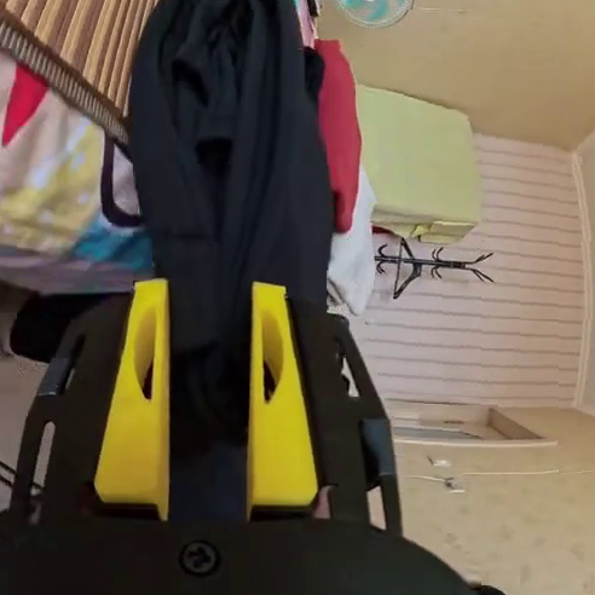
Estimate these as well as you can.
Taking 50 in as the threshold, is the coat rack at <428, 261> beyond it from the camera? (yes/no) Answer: yes
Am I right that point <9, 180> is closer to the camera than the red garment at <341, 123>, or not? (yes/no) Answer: yes
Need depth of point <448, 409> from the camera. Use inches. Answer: 89 in
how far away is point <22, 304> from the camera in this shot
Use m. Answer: 0.55 m
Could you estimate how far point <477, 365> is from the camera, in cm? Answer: 227 cm
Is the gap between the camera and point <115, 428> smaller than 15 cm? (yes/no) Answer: yes
